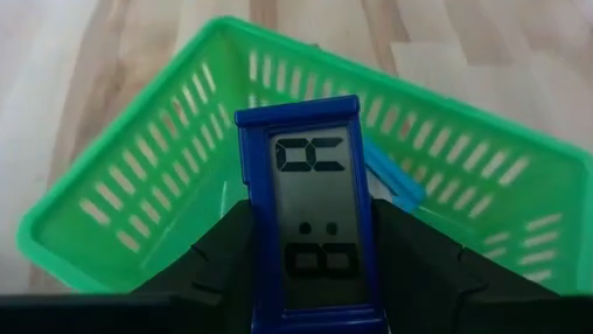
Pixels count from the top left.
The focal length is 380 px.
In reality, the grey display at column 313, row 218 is 1.9 centimetres wide.
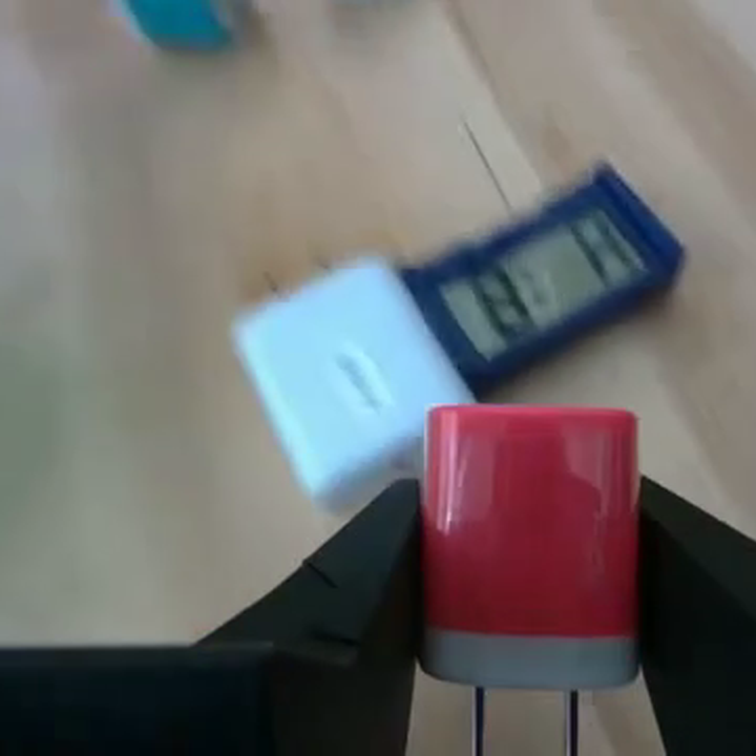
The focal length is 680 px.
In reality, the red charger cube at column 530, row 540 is 2.6 centimetres wide.
